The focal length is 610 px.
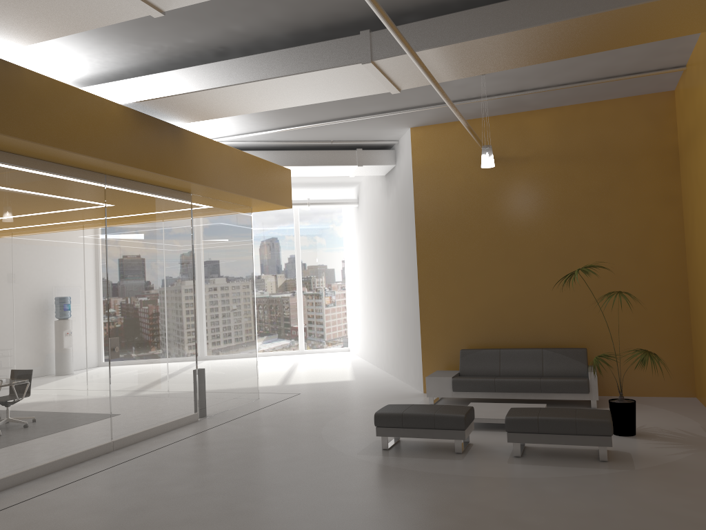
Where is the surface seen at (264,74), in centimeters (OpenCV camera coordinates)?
(-94, -202, 649)

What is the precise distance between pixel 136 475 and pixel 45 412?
1.18 metres

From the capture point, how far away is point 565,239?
9.51 m

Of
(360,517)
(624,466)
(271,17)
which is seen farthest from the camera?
(271,17)

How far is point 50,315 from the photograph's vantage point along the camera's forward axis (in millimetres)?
6485

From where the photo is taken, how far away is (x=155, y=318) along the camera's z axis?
805 centimetres

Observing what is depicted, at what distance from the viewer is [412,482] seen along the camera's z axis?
5.53 metres

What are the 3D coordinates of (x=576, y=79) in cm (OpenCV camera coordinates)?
(306, -253, 837)

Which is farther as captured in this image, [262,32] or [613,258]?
[613,258]

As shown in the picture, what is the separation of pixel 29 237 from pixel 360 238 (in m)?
10.0

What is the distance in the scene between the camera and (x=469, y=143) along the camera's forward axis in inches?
397

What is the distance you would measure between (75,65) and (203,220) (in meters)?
2.83

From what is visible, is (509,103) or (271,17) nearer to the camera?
(271,17)

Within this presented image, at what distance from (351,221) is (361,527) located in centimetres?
1290

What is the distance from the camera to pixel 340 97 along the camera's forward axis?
23.5ft

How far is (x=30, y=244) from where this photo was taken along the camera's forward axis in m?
6.30

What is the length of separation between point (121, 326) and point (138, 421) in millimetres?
1231

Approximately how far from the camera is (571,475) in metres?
5.50

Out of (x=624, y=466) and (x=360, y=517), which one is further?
(x=624, y=466)

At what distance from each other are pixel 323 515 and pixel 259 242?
44.8 ft

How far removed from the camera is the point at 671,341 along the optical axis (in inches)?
353

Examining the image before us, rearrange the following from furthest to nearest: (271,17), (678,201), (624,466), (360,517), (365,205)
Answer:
(365,205)
(678,201)
(271,17)
(624,466)
(360,517)

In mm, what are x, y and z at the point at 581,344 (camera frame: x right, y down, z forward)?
(3511, 1223, 9393)
